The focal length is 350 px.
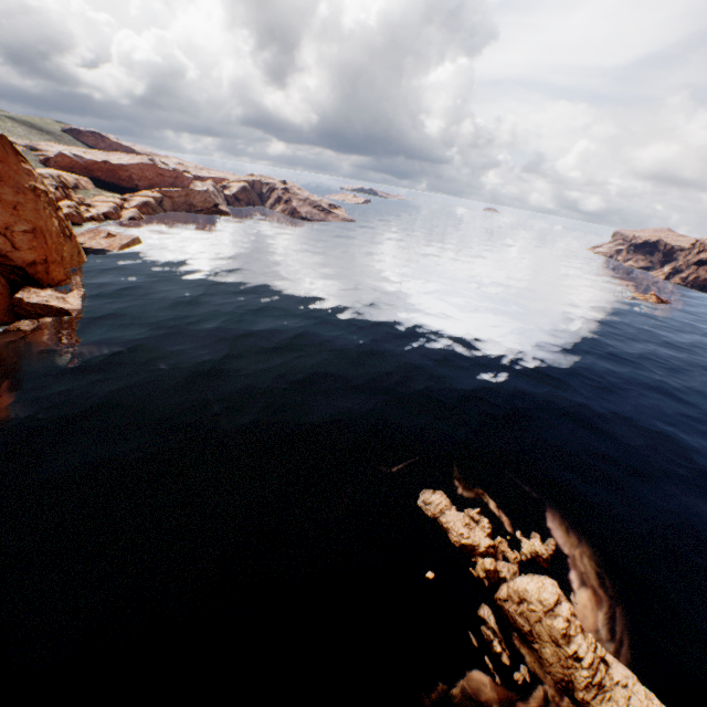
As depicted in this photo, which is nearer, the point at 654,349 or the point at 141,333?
the point at 141,333

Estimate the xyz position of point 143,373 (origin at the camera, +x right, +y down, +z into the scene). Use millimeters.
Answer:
(-21245, 2063, 35688)

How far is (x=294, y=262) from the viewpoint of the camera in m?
79.7

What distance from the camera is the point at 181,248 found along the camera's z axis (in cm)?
7662

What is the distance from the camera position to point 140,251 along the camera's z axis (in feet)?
231

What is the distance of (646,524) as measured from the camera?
28.1 m

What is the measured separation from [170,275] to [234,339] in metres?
26.2

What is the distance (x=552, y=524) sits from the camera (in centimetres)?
2680

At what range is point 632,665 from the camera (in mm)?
19281

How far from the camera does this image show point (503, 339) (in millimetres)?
57531

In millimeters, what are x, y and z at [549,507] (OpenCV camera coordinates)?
(15618, 12274, 28156)

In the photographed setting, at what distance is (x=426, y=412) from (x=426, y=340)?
59.4 feet

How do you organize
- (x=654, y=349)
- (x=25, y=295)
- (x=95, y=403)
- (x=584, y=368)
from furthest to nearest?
(x=654, y=349) > (x=584, y=368) > (x=25, y=295) > (x=95, y=403)

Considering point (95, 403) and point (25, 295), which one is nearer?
point (95, 403)

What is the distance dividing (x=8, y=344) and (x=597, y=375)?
7246 cm

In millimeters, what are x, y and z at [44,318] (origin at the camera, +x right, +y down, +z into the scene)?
(-36903, -4159, 42250)

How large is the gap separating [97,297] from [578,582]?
6121cm

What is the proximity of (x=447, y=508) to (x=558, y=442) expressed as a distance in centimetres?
1706

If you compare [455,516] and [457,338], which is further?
[457,338]

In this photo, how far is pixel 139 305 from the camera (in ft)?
161

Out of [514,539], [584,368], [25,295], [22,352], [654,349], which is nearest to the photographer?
[514,539]

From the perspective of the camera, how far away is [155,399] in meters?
32.6

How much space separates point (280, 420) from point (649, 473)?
35246 mm
